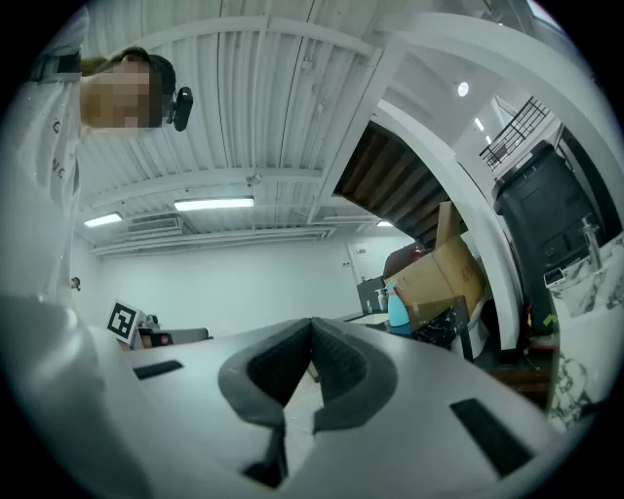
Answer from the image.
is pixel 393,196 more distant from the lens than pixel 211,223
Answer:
no
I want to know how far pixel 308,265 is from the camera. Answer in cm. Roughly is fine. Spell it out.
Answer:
three hundred eleven centimetres
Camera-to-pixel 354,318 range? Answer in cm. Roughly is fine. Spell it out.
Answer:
one hundred eight centimetres
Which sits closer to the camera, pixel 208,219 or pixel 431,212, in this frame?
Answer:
pixel 431,212
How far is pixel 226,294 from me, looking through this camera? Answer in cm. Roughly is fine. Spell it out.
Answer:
two hundred forty-four centimetres
